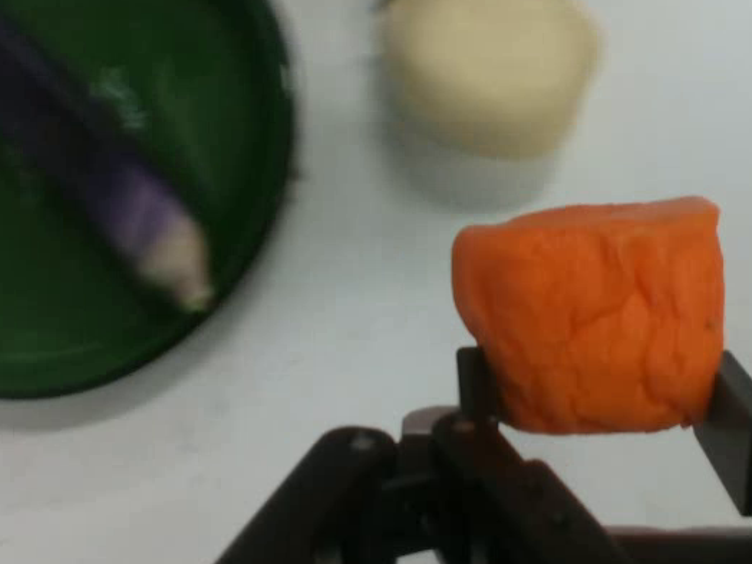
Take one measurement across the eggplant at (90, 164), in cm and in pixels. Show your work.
Real span ≈ 3.5 cm
Endpoints: (62, 194), (121, 133)
Apparent span = sqrt((121 - 62)^2 + (194 - 133)^2) = 85 px
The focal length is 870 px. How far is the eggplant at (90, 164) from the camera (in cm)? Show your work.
Depth = focal length * real span / apparent span = 870 * 3.5 / 85 = 35.8 cm
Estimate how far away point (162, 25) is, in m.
0.394
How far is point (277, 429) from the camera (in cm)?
37.4
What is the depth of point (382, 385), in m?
0.371
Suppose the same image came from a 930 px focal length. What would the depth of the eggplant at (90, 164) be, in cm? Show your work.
Depth = focal length * real span / apparent span = 930 * 3.5 / 85 = 38.3 cm
